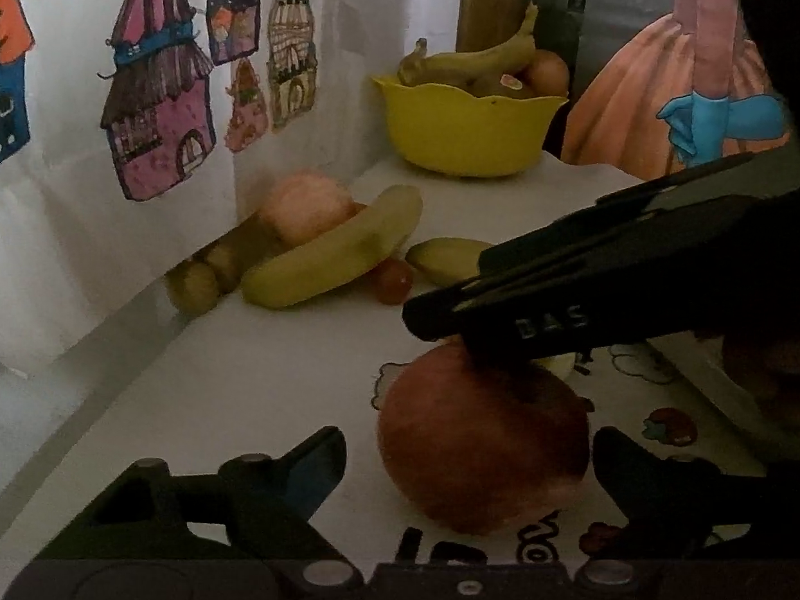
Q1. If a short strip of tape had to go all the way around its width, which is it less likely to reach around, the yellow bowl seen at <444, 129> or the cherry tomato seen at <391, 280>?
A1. The yellow bowl

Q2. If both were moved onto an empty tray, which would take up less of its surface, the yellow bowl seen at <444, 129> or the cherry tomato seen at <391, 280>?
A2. The cherry tomato

